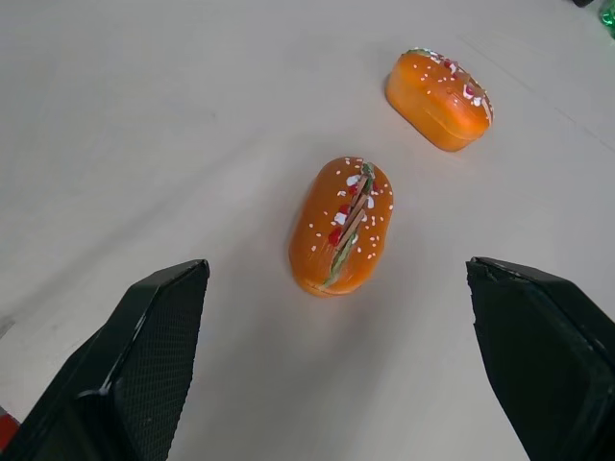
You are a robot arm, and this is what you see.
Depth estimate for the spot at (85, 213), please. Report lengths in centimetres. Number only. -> 18.9
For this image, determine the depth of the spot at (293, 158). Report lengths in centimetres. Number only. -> 23.8
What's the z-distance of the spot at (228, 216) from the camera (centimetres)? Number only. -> 20.9
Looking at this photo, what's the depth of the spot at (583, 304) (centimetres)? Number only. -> 6.5
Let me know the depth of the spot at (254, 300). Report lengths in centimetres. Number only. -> 19.1
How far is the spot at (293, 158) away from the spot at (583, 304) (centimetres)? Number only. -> 19.0
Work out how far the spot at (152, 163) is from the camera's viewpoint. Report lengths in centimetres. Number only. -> 21.2
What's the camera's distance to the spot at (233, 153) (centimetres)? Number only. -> 22.8
